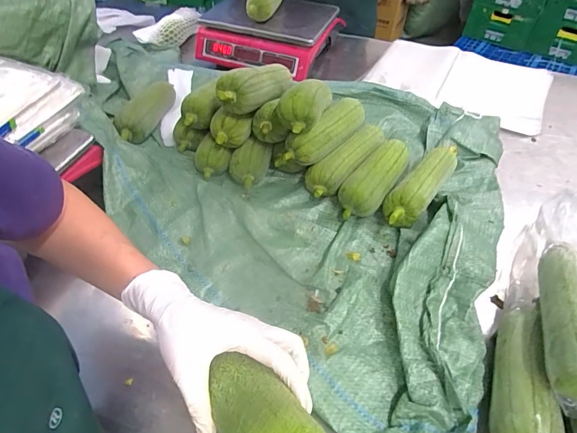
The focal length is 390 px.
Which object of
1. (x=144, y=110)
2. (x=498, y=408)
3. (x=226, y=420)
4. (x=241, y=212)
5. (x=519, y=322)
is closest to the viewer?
(x=226, y=420)

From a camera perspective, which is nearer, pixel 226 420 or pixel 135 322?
pixel 226 420

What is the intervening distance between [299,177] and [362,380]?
14.25 inches

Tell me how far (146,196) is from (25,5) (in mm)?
324

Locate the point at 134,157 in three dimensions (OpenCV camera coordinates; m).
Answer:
(-0.273, -0.105, 0.678)

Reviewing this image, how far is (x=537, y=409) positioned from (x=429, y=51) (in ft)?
2.994

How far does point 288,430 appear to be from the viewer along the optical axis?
0.227m

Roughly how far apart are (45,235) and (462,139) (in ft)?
2.206

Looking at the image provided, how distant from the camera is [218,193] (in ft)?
2.040

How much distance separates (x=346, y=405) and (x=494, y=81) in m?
0.900

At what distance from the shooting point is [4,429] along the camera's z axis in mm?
220

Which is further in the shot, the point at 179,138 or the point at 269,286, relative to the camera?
the point at 179,138

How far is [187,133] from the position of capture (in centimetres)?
68.6

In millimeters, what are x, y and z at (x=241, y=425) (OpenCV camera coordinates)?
(-31, 134, 246)

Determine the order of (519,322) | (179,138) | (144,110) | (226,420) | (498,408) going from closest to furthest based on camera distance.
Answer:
(226,420) → (498,408) → (519,322) → (179,138) → (144,110)

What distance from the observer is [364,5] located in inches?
46.44

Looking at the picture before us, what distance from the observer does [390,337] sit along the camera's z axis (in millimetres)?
496

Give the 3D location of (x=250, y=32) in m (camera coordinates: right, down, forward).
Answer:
(-0.088, -0.419, 0.878)

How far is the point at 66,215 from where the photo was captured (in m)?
0.369

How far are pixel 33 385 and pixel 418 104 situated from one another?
0.774 meters

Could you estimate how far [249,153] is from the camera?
647 millimetres

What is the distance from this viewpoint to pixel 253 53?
89.3 centimetres

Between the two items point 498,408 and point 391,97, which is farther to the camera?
point 391,97
